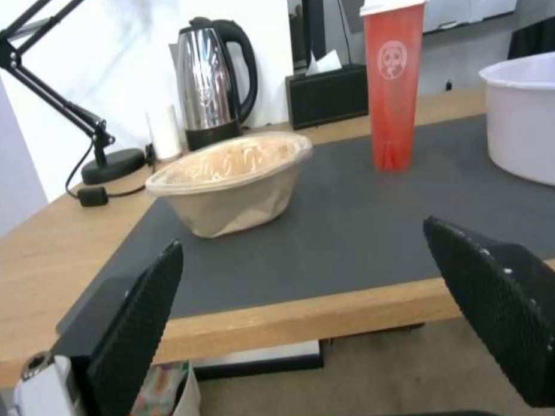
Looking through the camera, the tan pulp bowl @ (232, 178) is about 30.8 centimetres away.
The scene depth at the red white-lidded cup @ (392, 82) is 39.7 centimetres.
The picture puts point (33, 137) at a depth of 90.8 centimetres.
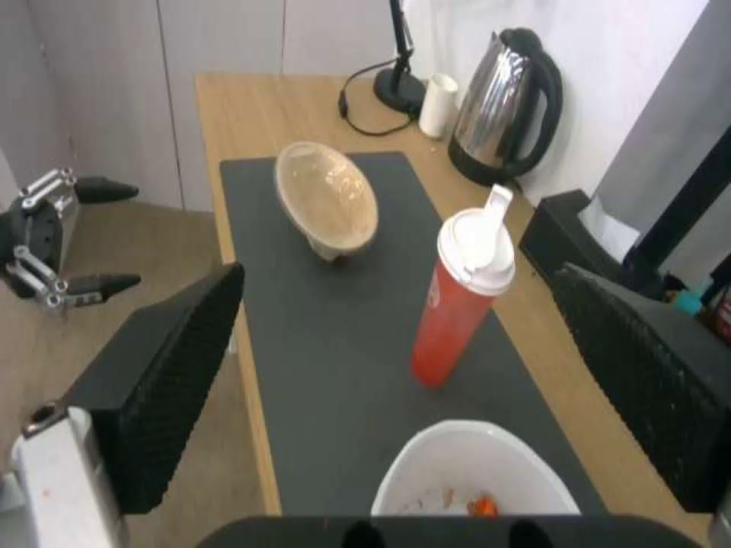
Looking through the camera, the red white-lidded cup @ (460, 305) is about 41.2 centimetres away.
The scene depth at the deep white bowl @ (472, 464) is 41.5 centimetres.
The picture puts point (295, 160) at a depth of 63.8 centimetres.
